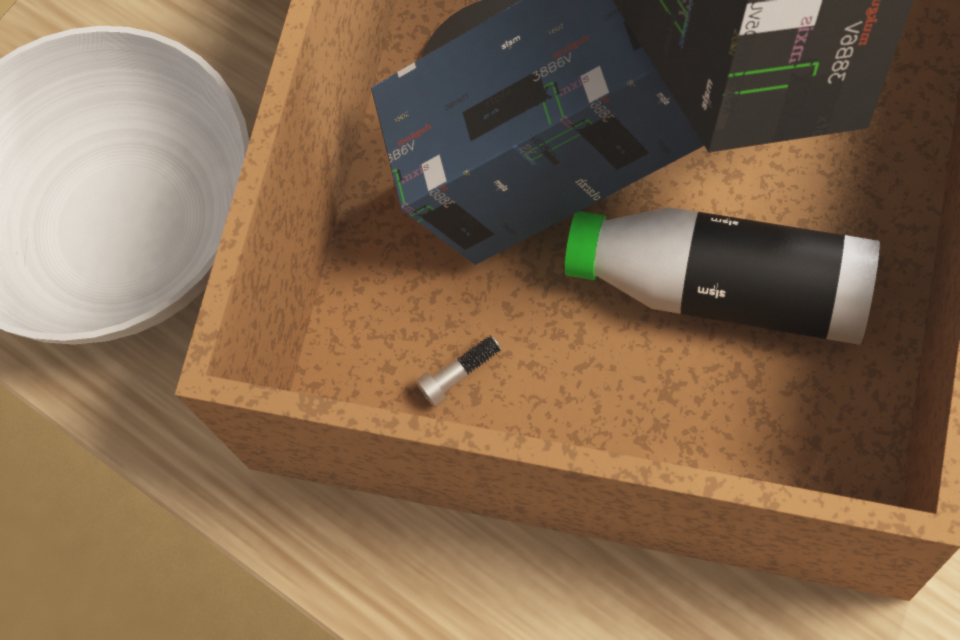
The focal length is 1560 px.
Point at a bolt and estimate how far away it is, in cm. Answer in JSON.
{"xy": [456, 371], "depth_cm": 70.8}
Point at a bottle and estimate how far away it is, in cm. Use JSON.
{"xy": [731, 269], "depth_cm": 67.6}
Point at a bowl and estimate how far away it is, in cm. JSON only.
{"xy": [110, 182], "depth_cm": 77.2}
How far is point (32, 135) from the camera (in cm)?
76.6
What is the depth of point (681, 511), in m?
0.603
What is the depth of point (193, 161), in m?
0.766
